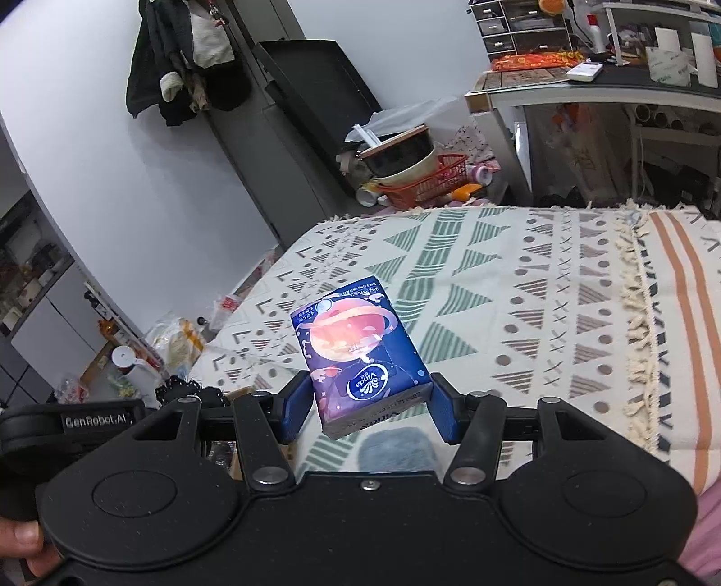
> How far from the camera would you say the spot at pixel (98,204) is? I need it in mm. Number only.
1034
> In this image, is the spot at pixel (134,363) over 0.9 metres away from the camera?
Yes
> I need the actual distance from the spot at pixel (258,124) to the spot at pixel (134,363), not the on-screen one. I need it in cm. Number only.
123.3
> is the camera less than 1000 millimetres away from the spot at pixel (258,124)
No
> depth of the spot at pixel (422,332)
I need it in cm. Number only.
43.9
